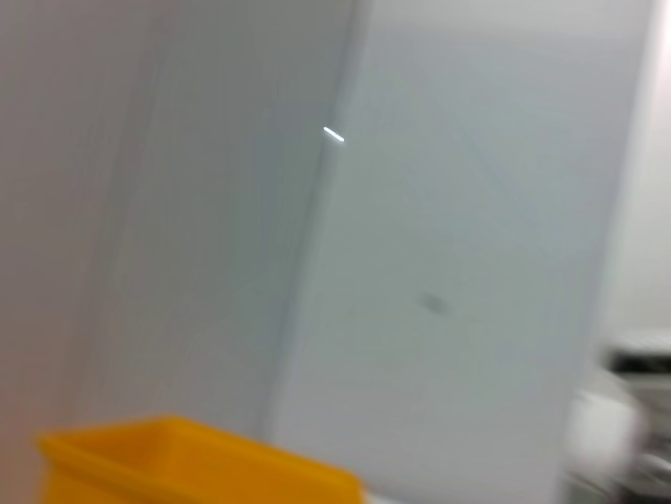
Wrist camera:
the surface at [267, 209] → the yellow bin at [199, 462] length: 13 inches
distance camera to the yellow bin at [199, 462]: 22 inches
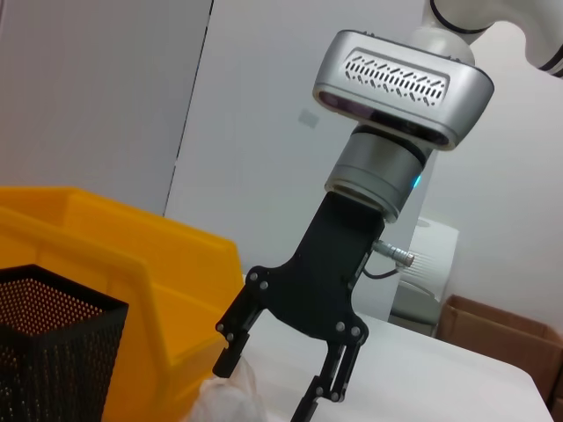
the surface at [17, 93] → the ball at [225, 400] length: 15 inches
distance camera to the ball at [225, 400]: 15 inches
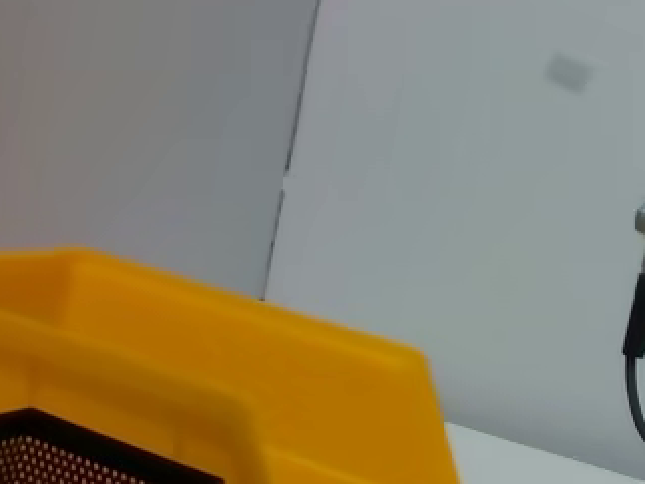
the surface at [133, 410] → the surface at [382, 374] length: 5 inches
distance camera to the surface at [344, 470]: 21 inches
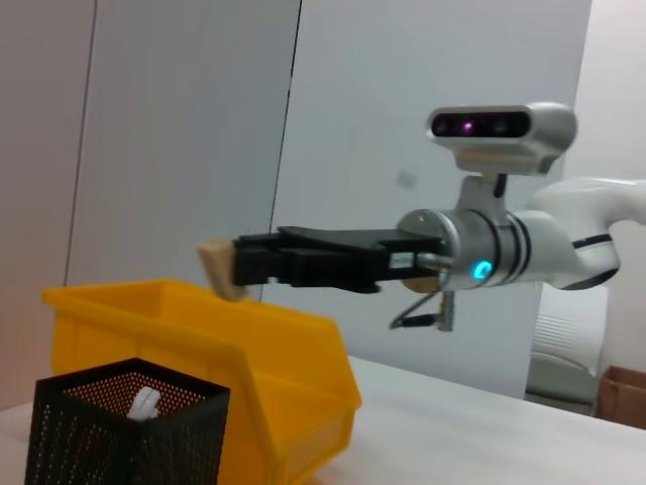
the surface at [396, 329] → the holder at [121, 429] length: 26 inches
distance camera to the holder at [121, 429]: 11 inches
